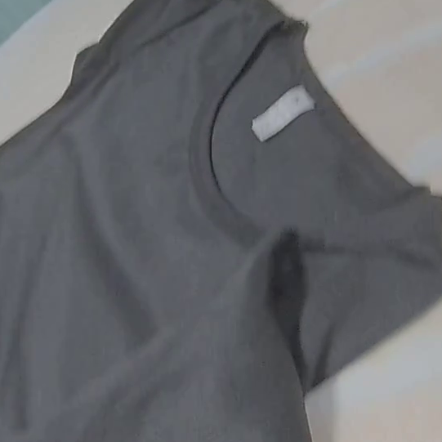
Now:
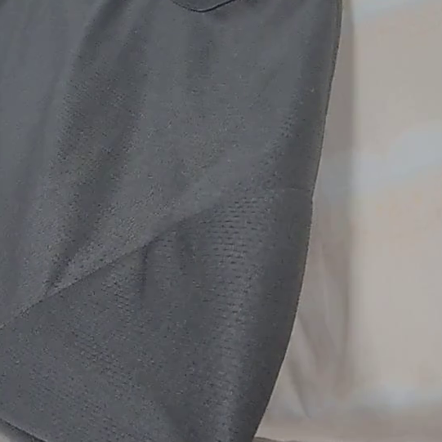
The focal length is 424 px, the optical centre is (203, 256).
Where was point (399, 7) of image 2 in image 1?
out of view
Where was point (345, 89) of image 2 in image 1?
out of view
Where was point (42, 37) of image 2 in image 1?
[64, 278]
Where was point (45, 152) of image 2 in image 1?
out of view
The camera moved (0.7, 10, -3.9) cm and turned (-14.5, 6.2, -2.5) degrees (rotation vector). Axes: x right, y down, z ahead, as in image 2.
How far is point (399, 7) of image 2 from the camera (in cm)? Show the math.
In image 1: out of view, so can't triangulate
Depth by eye ≈ 14.8 cm
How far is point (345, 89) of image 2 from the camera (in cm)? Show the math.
In image 1: out of view, so can't triangulate
Depth by eye ≈ 14.6 cm
